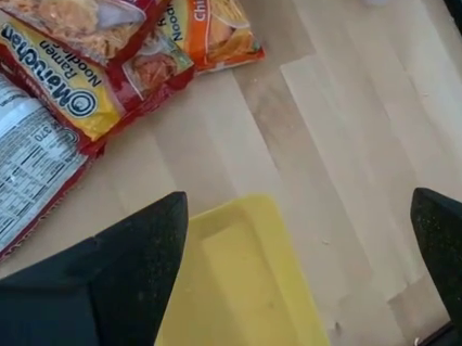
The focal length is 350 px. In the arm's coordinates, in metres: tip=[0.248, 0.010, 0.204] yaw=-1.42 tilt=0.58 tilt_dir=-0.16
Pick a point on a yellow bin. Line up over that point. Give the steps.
Yellow bin: at (235, 271)
Spot straight below the gripper: (227, 213)
Error right in the image: about 0.009 m
Error up in the image: about -0.052 m
Image right, in the arm's axes = (cos(yaw), sin(yaw)) = (cos(-1.42), sin(-1.42)) = (0.150, -0.989)
Image up, in the arm's axes = (-sin(yaw), cos(yaw)) = (0.989, 0.150)
Move = error right * image right + error up * image up = 0.009 * (0.150, -0.989) + (-0.052) * (0.989, 0.150) = (-0.050, -0.017) m
New position = tip + move = (0.248, 0.010) + (-0.050, -0.017) = (0.198, -0.007) m
Distance to move = sqrt((-0.050)^2 + (-0.017)^2) = 0.053 m
Already lined up (within 0.02 m)? 0.053 >= 0.02, so no
